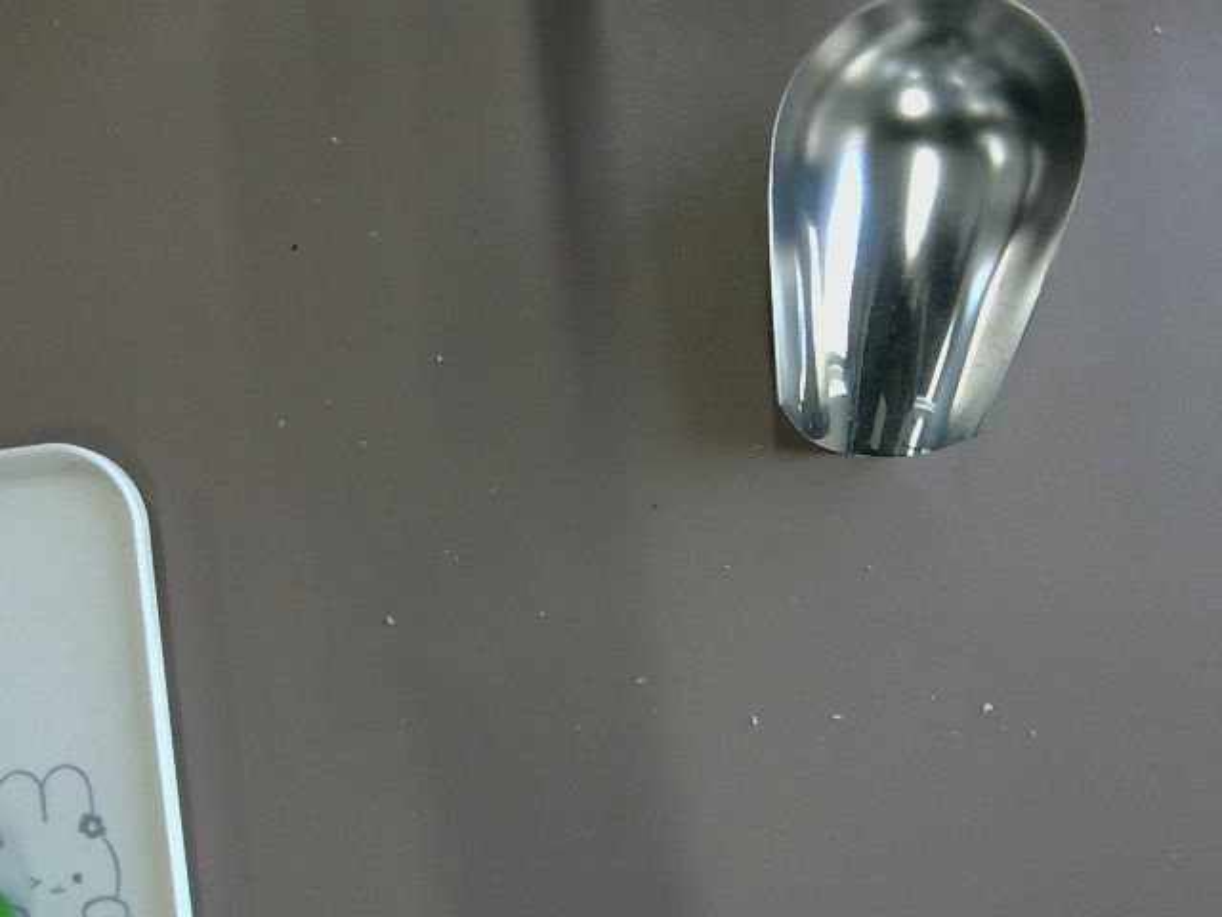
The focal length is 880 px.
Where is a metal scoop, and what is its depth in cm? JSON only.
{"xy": [930, 132], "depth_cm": 28.7}
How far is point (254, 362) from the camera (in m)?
0.335
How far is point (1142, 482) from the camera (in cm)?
30.6
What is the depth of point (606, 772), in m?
0.320
